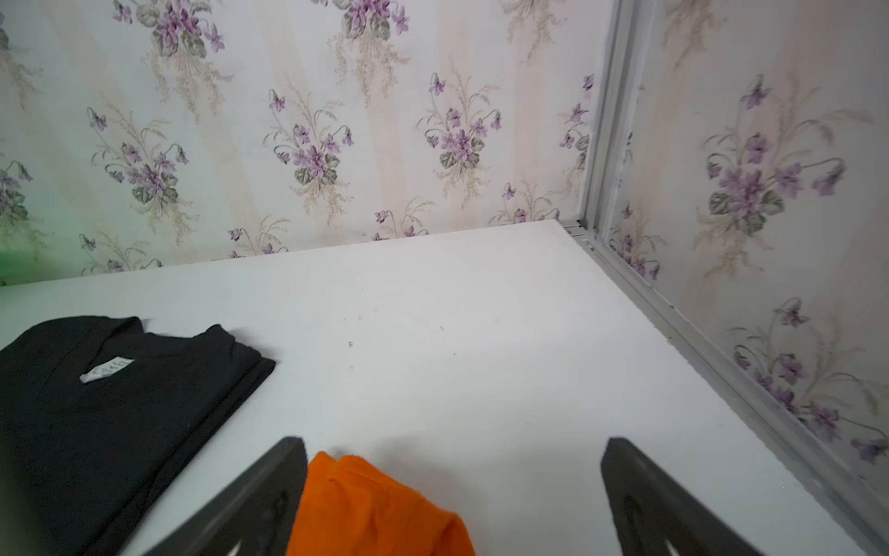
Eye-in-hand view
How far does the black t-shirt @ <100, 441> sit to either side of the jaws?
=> 25.7 cm left, more or less.
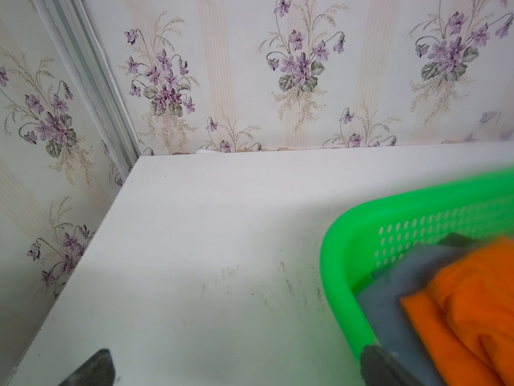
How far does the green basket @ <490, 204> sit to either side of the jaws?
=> 21.1 cm right, more or less.
